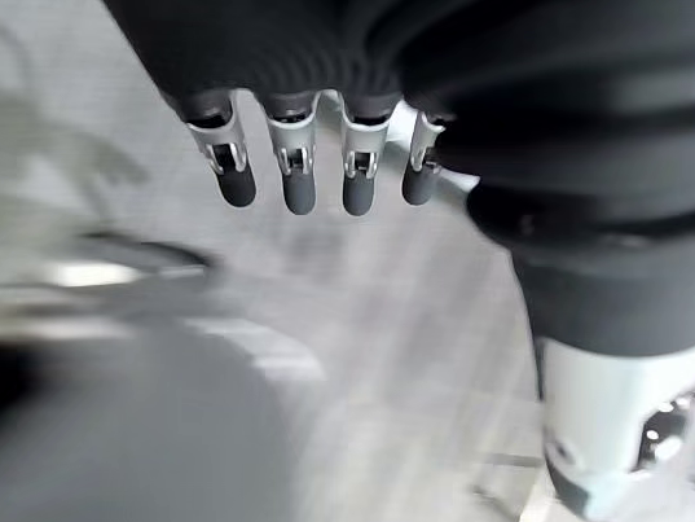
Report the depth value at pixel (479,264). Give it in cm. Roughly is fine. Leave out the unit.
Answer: 81
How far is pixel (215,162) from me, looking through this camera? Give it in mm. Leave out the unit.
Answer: 157
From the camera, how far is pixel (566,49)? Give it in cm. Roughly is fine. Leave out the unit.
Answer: 4
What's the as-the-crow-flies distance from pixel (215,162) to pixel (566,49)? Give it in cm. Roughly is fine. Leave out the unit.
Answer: 14
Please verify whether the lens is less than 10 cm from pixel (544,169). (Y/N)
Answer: Y
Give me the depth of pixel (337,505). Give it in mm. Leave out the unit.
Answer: 748
